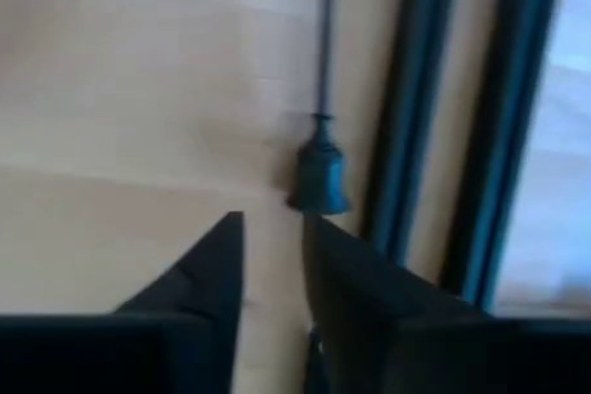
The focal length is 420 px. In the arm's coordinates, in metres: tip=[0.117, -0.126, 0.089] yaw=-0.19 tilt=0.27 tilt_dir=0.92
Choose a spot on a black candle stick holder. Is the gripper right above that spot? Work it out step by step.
Black candle stick holder: at (319, 175)
Where the gripper would land: (233, 171)
Gap right in the image ~ 0.038 m
Gap up in the image ~ 0.001 m
Image right, in the arm's axes = (cos(yaw), sin(yaw)) = (cos(-0.19), sin(-0.19)) = (0.982, -0.189)
Image up, in the arm's axes = (-sin(yaw), cos(yaw)) = (0.189, 0.982)
Move = gap right * image right + gap up * image up = 0.038 * (0.982, -0.189) + 0.001 * (0.189, 0.982) = (0.038, -0.006) m
New position = tip + move = (0.117, -0.126) + (0.038, -0.006) = (0.155, -0.132) m
Distance to move = sqrt(0.038**2 + (-0.006)**2) = 0.038 m
Lined up (within 0.02 m)? 0.038 >= 0.02, so no
